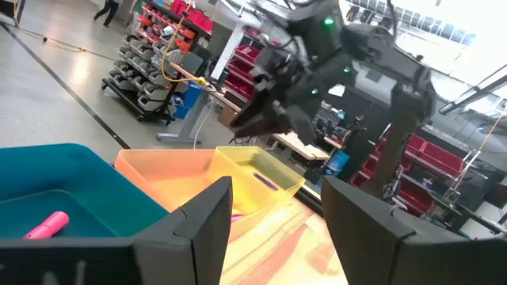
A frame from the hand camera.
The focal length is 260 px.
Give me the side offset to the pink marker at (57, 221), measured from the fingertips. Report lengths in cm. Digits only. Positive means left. 21.9
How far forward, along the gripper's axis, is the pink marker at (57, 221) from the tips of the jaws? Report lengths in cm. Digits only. 12.5
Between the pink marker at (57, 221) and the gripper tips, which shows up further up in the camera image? the gripper tips
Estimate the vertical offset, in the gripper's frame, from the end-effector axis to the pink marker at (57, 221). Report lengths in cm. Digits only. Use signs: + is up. -11.1
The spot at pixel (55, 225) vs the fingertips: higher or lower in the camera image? lower
